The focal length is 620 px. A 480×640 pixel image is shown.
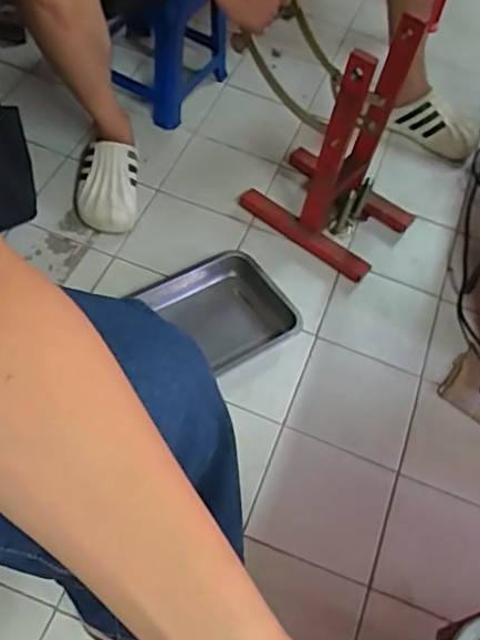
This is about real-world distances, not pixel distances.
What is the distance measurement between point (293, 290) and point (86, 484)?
90.0cm

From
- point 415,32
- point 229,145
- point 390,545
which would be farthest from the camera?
point 229,145

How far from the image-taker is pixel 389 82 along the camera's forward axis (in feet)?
3.59

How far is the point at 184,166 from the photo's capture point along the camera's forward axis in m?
1.35

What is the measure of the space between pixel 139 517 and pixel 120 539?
15 millimetres

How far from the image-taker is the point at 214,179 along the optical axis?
1.32 m

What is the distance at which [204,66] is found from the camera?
146.7 cm

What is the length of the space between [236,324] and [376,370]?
258mm

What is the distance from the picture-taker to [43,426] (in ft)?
0.91

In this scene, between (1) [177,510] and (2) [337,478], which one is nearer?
(1) [177,510]

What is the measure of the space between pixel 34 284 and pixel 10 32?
4.231ft

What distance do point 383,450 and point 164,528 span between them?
78.2 cm

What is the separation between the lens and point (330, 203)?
124.3 cm

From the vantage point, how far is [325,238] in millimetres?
1211

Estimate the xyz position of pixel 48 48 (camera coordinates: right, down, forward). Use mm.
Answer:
(-279, -388, 940)

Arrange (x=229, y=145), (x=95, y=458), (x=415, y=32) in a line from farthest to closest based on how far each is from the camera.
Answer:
(x=229, y=145), (x=415, y=32), (x=95, y=458)

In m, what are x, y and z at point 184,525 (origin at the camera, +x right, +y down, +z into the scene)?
(-0.025, 0.093, 0.269)

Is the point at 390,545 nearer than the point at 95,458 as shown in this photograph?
No

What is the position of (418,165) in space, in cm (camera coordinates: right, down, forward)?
(37.8, -32.2, 139.1)

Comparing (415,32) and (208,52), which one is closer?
(415,32)

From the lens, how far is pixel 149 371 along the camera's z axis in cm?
37.5

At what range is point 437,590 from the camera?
2.795ft

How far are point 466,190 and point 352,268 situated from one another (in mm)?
365
